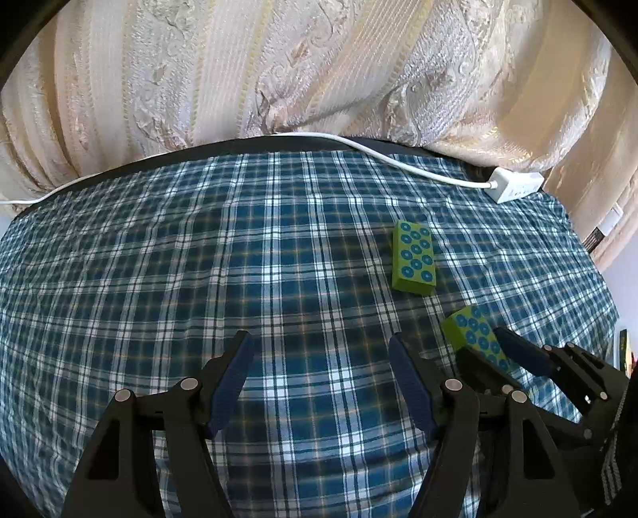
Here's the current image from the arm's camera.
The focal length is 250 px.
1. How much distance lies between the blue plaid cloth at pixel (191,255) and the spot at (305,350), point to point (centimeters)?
About 11.6 centimeters.
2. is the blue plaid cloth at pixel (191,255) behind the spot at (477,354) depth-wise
Yes.
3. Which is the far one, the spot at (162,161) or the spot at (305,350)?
The spot at (162,161).
